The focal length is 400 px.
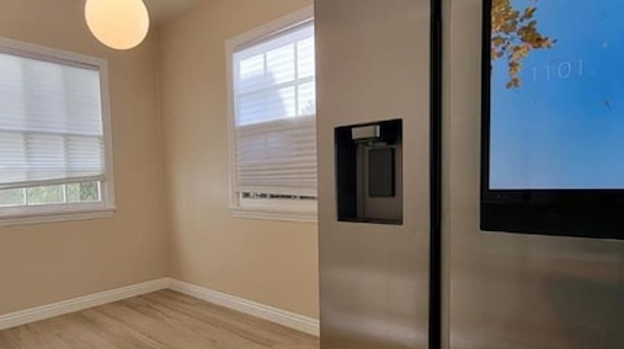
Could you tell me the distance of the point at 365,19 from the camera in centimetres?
135

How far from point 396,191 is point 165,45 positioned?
3169 millimetres

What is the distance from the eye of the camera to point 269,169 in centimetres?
298

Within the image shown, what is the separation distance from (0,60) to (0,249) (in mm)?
1402

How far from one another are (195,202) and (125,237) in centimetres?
73

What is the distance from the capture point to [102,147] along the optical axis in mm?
3323

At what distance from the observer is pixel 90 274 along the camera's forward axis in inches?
126

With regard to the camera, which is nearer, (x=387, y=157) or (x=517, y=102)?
(x=517, y=102)

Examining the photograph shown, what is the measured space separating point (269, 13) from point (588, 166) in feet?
8.06

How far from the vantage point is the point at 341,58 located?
1416 mm

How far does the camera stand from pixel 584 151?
0.99m

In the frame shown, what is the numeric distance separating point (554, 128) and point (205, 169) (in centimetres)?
288

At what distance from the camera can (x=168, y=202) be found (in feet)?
12.5

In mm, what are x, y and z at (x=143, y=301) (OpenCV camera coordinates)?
(-1526, 1147, 3338)

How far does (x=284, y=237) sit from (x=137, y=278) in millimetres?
1680

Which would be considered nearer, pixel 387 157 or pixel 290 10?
pixel 387 157

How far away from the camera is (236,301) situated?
10.5 feet

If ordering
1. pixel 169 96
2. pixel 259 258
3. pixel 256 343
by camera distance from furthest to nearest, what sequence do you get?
pixel 169 96, pixel 259 258, pixel 256 343

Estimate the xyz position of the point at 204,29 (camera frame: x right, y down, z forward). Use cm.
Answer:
(-94, -124, 341)

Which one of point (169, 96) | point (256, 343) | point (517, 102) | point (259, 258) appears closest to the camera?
point (517, 102)

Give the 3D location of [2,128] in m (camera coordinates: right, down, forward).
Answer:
(-2.29, -0.34, 2.71)

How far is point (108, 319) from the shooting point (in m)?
2.88

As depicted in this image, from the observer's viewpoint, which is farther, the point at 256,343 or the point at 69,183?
the point at 69,183
